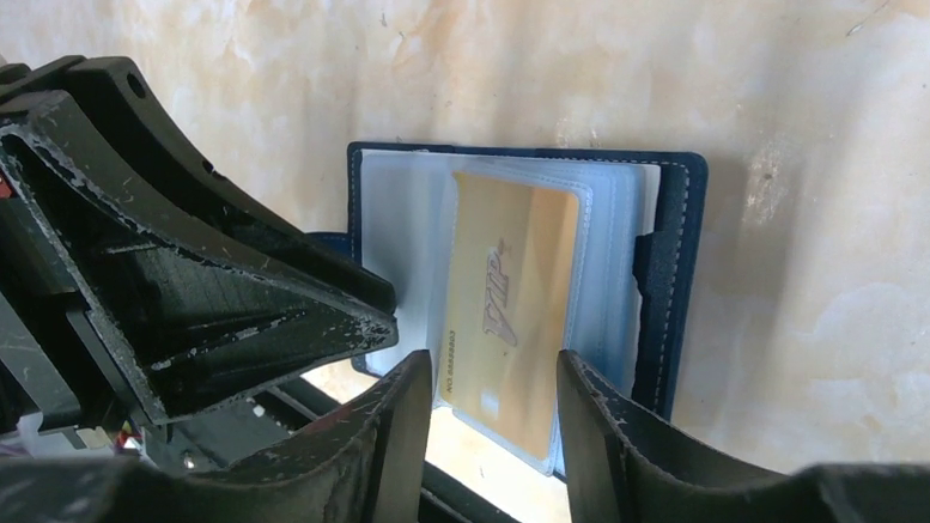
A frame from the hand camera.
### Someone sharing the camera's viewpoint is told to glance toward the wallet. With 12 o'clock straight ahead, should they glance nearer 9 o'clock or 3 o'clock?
3 o'clock.

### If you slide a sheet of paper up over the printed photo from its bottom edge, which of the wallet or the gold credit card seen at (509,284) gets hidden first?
The gold credit card.

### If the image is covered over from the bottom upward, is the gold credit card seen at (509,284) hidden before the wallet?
Yes.

